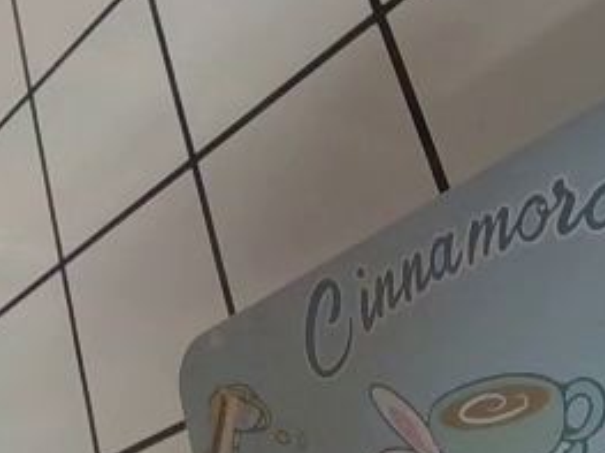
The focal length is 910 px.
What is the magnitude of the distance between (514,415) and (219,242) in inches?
7.49

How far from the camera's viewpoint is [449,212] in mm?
201

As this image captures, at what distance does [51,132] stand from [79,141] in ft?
0.090

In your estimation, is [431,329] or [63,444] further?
[63,444]

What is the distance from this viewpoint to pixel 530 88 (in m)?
0.279

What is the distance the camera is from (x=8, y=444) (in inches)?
17.39

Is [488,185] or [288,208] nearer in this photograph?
[488,185]

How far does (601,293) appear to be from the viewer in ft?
0.581

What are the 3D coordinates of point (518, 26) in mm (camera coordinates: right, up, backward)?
(63, 59, -284)

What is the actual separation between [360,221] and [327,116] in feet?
0.138

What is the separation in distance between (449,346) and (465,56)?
0.416 feet

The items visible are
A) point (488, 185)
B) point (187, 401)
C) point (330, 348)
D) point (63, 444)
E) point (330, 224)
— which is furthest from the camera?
point (63, 444)

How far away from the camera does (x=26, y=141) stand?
46.5 cm

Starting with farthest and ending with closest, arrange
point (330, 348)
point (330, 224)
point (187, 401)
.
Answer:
1. point (330, 224)
2. point (187, 401)
3. point (330, 348)

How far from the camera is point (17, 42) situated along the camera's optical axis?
485mm

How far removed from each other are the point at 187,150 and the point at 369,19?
97 millimetres

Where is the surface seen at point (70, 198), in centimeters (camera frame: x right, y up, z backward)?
(-11.3, 1.3, -43.2)

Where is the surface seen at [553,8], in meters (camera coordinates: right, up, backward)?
(0.071, 0.062, -0.278)

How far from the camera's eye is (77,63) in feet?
1.448

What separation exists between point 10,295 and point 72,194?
0.232ft

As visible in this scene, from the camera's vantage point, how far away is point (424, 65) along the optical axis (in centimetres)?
30.5

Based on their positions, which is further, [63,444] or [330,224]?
[63,444]

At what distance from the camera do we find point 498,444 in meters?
0.186
